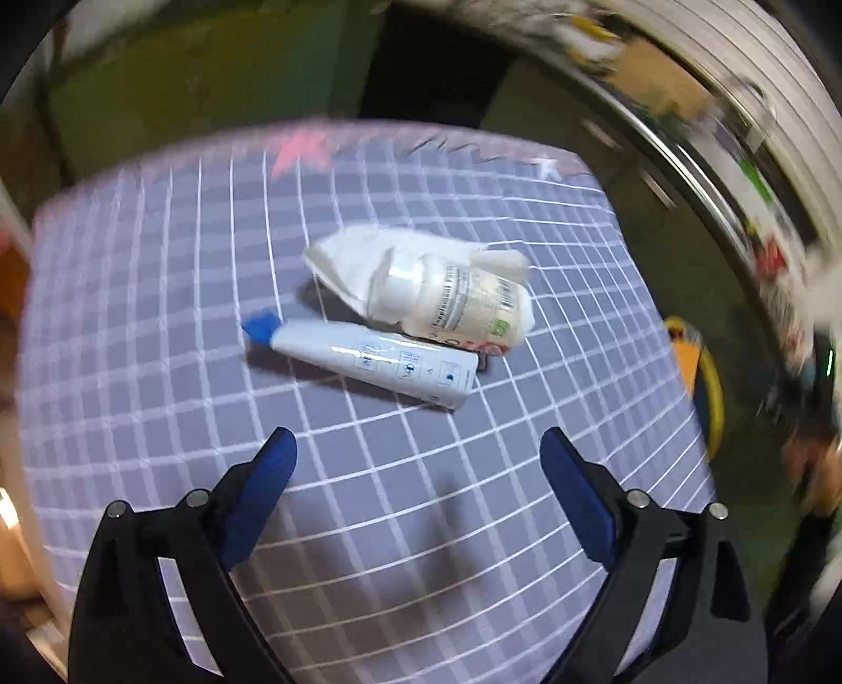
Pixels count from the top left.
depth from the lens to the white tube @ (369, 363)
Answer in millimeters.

152 millimeters

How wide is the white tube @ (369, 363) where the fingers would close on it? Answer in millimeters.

26 millimeters

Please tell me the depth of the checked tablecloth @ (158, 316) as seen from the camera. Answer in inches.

5.8 inches

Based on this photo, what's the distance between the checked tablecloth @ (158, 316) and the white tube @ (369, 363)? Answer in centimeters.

13.4 centimeters

